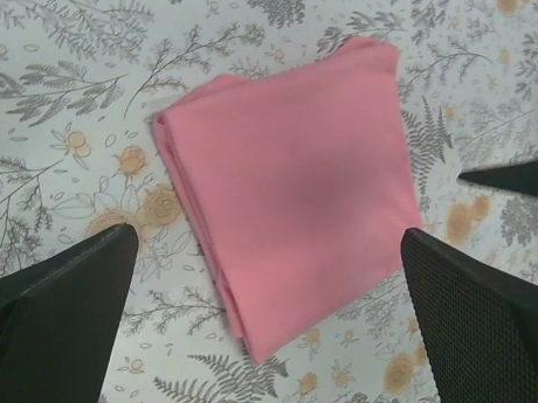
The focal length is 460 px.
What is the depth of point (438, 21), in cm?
46.3
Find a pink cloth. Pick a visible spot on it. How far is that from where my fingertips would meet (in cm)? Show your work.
Where the fingertips would meet: pixel (264, 237), depth ≈ 14.9 cm
Pink cloth: pixel (290, 168), depth ≈ 36.6 cm
Ahead = object depth - fingertip depth = 36.6 - 14.9 = 21.7 cm
Right of the fingertips ≈ 1.8 cm
Down from the fingertips ≈ -2.8 cm
Straight-line distance = √(ahead² + right² + down²) = √(21.7² + 1.8² + (-2.8)²) = 22.0 cm
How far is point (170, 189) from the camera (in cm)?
33.1
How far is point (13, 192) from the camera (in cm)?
28.0
